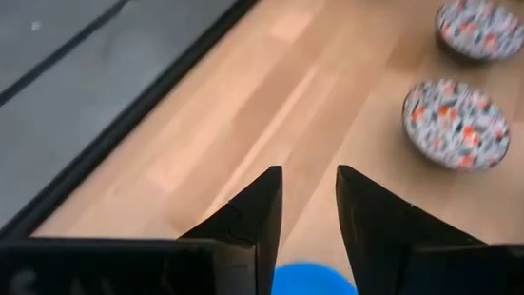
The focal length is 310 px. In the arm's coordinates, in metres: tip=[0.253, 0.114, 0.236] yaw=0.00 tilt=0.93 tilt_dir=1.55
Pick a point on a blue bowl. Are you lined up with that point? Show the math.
Blue bowl: at (311, 281)
Going straight down, the gripper lands at: (284, 274)
Gap right in the picture ~ 0.027 m
Gap up in the picture ~ -0.006 m
Picture right, in the arm's axes = (cos(yaw), sin(yaw)) = (cos(0.00), sin(0.00)) = (1.000, 0.000)
Picture up, in the arm's axes = (-sin(yaw), cos(yaw)) = (0.000, 1.000)
Move = gap right * picture right + gap up * picture up = 0.027 * (1.000, 0.000) + (-0.006) * (0.000, 1.000) = (0.027, -0.006) m
Target = tip + move = (0.253, 0.114) + (0.027, -0.006) = (0.280, 0.108) m
Length of the move = sqrt(0.027**2 + (-0.006)**2) = 0.028 m
Lined up (within 0.02 m)? 0.028 >= 0.02, so no
